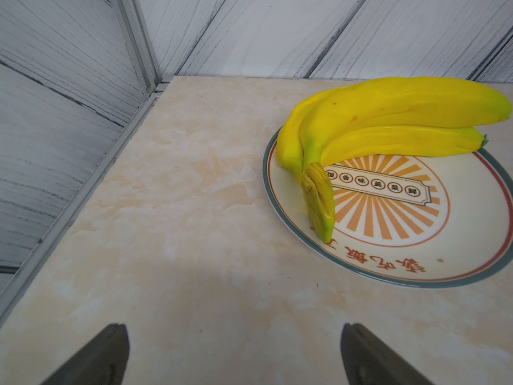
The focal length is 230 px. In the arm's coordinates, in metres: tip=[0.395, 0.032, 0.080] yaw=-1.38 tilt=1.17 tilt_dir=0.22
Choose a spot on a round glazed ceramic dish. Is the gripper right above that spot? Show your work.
Round glazed ceramic dish: pixel (430, 218)
Going straight down, the gripper lands at: (231, 353)
Gap right in the image ≈ 0.165 m
Gap up in the image ≈ 0.085 m
Image right, in the arm's axes = (cos(yaw), sin(yaw)) = (cos(-1.38), sin(-1.38)) = (0.190, -0.982)
Image up, in the arm's axes = (-sin(yaw), cos(yaw)) = (0.982, 0.190)
Move = gap right · image right + gap up · image up = 0.165 · (0.190, -0.982) + 0.085 · (0.982, 0.190) = (0.115, -0.146) m
Goal = tip + move = (0.395, 0.032) + (0.115, -0.146) = (0.510, -0.114) m
Length of the move = √(0.115² + (-0.146)²) = 0.186 m
Lined up (within 0.02 m)? 0.186 ≥ 0.02, so no
